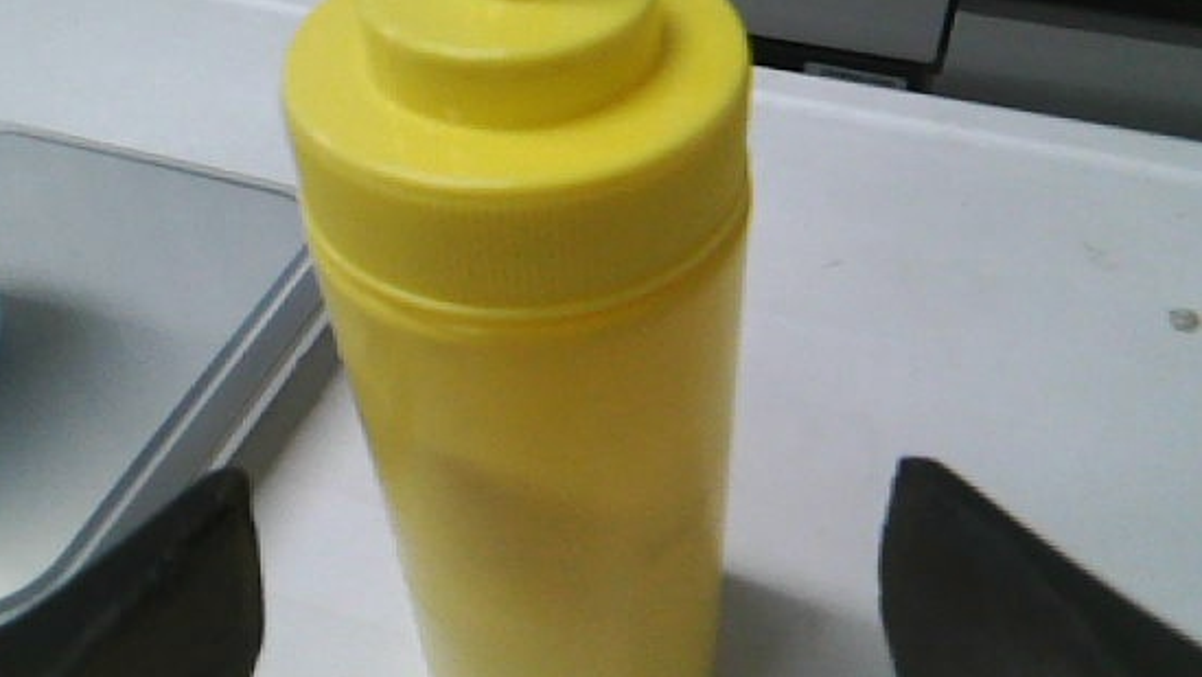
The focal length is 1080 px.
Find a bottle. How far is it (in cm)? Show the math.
Pixel: (533, 364)
Opposite edges: (318, 273), (745, 273)
Size in pixels = 745 - 318 = 427 px
Actual size ≈ 5.7 cm
Depth = focal length * actual size / size in pixels = 1080 * 5.7 / 427 = 14.4 cm
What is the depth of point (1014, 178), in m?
0.362
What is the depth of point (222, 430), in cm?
26.7
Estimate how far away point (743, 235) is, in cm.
14.4
